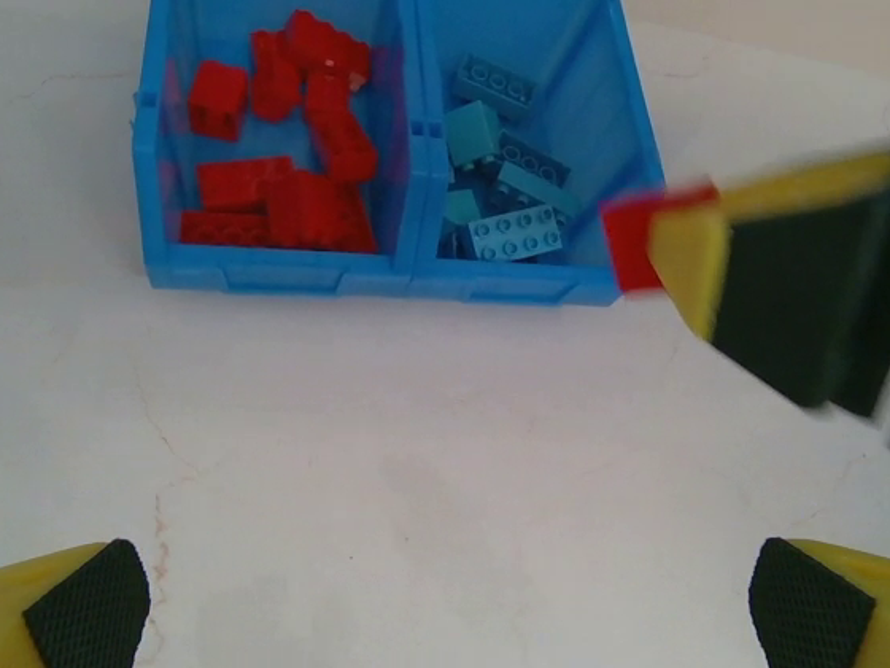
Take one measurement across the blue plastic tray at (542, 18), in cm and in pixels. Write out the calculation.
Actual size: about 30.2 cm
Edge pixels: (134, 132), (650, 132)
Apparent size = 650 - 134 = 516 px
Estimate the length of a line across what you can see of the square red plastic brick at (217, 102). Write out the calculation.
Actual size: about 4.8 cm
Edge pixels: (210, 135), (226, 65)
Apparent size = sqrt((226 - 210)^2 + (135 - 65)^2) = 72 px
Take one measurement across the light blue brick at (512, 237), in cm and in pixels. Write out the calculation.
Actual size: about 3.1 cm
Edge pixels: (507, 213), (518, 259)
Apparent size = sqrt((518 - 507)^2 + (259 - 213)^2) = 47 px
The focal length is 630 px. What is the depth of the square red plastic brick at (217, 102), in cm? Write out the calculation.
Depth = focal length * actual size / apparent size = 630 * 4.8 / 72 = 42.0 cm
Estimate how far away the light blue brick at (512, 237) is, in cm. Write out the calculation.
Depth = focal length * actual size / apparent size = 630 * 3.1 / 47 = 41.6 cm
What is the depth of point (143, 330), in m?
0.383
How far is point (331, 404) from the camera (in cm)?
39.5
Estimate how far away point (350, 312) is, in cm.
42.2
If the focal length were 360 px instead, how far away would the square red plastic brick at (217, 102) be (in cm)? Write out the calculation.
Depth = focal length * actual size / apparent size = 360 * 4.8 / 72 = 24.0 cm
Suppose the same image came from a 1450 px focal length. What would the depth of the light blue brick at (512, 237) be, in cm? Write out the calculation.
Depth = focal length * actual size / apparent size = 1450 * 3.1 / 47 = 95.6 cm
